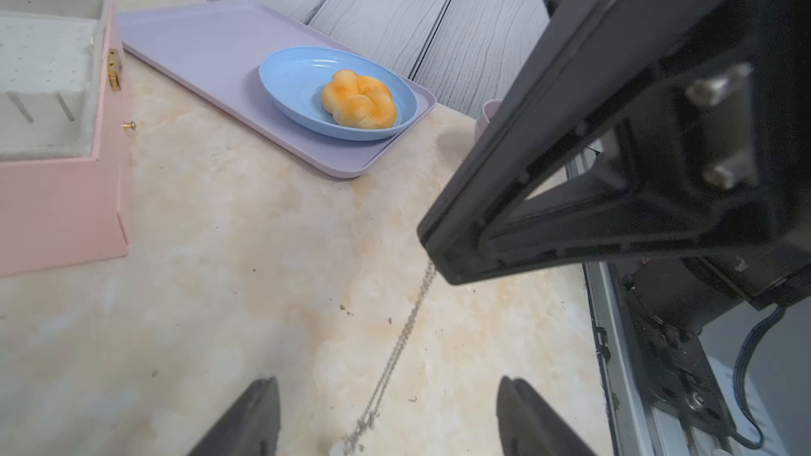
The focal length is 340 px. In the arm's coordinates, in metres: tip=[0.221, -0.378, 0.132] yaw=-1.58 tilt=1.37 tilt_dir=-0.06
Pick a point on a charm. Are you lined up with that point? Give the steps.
Charm: pixel (347, 452)
Where the gripper would land, going straight down: below the image
Error right in the image: about 0.015 m
Error up in the image: about 0.019 m
Image right, in the arm's axes = (cos(yaw), sin(yaw)) = (cos(-1.58), sin(-1.58)) = (-0.009, -1.000)
Image up, in the arm's axes = (-sin(yaw), cos(yaw)) = (1.000, -0.009)
Move = error right * image right + error up * image up = 0.015 * (-0.009, -1.000) + 0.019 * (1.000, -0.009) = (0.019, -0.015) m
Target = tip + move = (0.221, -0.378) + (0.019, -0.015) = (0.240, -0.393) m
Distance to move = sqrt(0.019^2 + (-0.015)^2) = 0.024 m
Lined up (within 0.02 m)? 0.024 >= 0.02, so no
